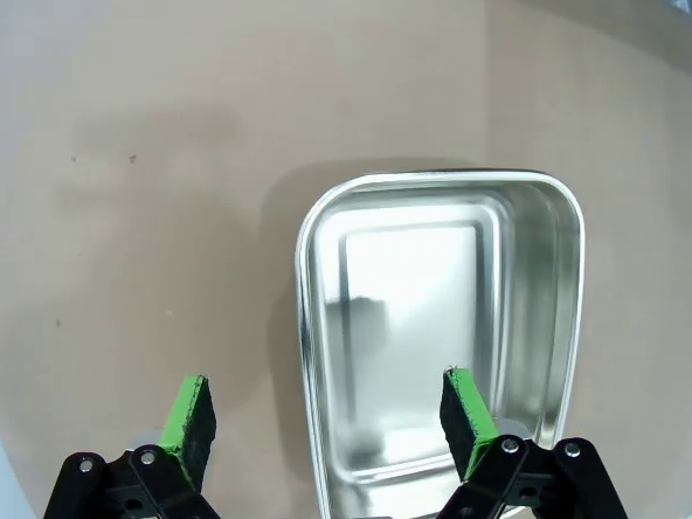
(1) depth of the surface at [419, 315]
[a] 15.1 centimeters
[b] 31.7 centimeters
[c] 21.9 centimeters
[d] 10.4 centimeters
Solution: [c]
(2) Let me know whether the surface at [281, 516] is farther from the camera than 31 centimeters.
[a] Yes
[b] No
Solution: [b]
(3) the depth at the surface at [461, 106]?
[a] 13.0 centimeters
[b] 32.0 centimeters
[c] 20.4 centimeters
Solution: [c]
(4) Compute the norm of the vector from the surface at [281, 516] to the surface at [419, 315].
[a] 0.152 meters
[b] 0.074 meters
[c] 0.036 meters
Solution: [a]
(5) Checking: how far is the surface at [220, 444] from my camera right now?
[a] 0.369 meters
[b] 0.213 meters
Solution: [b]
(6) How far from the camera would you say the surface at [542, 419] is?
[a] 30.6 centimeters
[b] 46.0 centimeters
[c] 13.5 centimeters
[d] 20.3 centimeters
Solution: [d]
